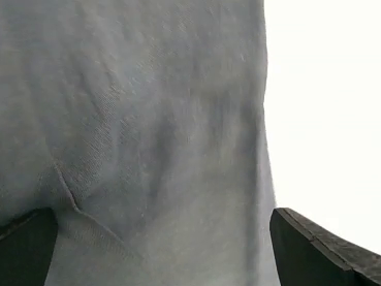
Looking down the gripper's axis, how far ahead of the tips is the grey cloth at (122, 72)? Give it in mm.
42 mm
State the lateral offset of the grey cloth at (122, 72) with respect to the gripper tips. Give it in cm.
left by 1.4 cm
